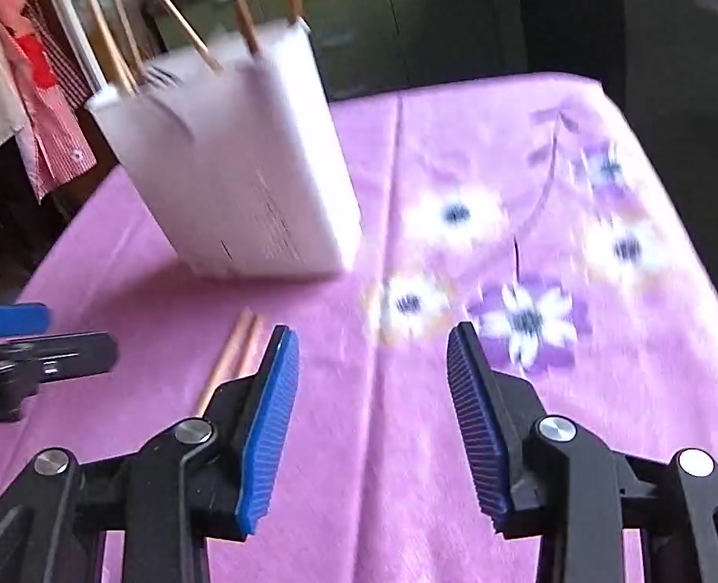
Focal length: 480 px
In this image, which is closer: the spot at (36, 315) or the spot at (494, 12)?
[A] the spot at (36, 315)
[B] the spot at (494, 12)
A
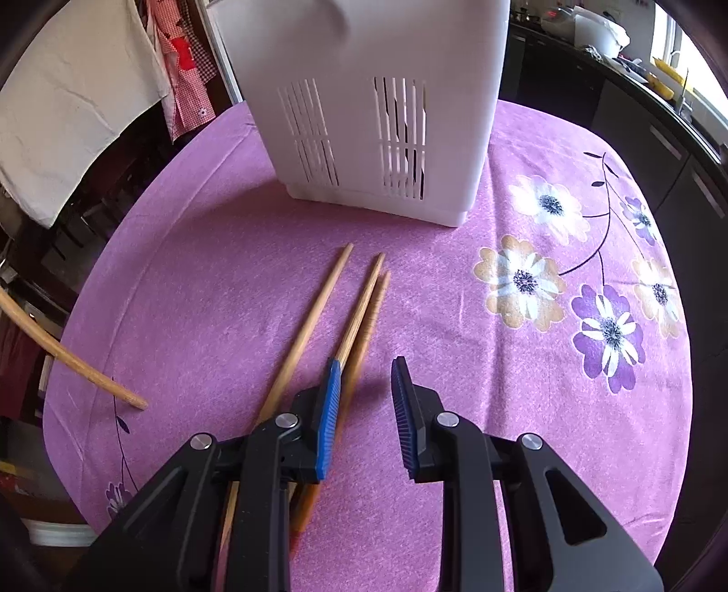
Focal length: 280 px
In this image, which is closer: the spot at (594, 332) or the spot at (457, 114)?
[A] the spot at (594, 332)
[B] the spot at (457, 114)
B
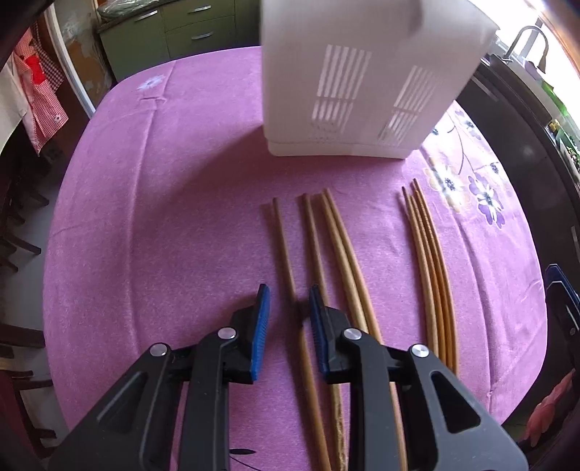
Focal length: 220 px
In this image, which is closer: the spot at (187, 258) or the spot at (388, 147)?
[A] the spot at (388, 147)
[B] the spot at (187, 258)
B
